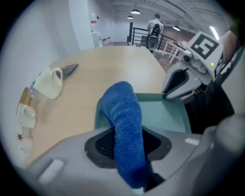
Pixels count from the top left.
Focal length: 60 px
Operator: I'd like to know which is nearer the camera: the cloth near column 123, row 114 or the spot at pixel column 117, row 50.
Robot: the cloth near column 123, row 114
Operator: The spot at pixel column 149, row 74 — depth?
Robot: 19.9 centimetres
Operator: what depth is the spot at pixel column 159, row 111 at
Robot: 13.5 centimetres
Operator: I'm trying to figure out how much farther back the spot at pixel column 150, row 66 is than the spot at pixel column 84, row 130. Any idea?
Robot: 11.8 centimetres
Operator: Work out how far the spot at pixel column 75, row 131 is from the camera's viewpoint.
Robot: 10.4 centimetres
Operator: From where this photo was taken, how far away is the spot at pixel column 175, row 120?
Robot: 12.2 centimetres
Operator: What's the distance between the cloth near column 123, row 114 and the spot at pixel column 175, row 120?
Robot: 15.5 centimetres
